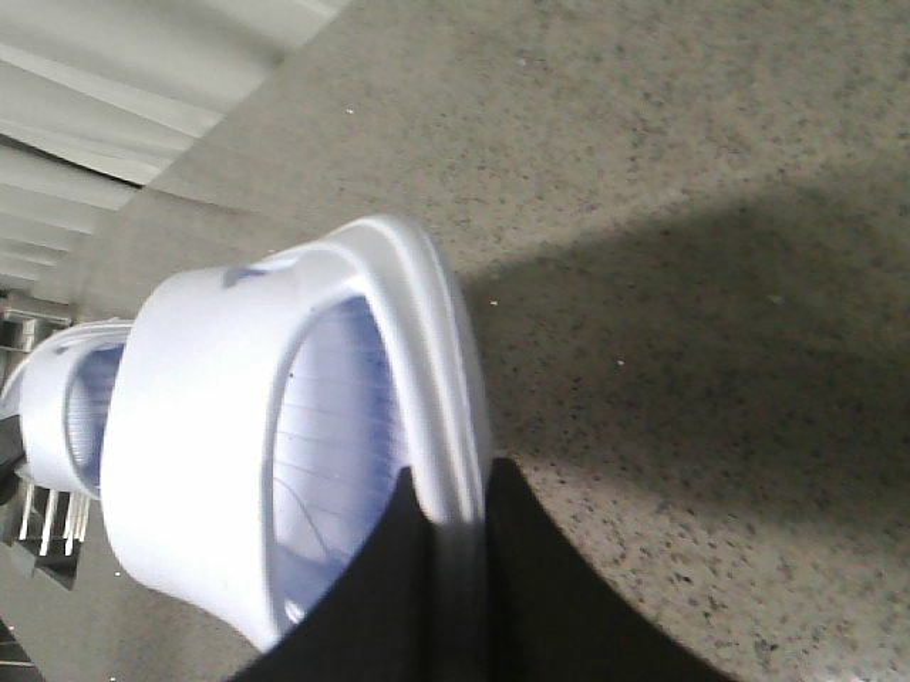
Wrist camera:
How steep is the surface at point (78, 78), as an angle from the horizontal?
about 90 degrees

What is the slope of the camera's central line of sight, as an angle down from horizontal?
about 38 degrees

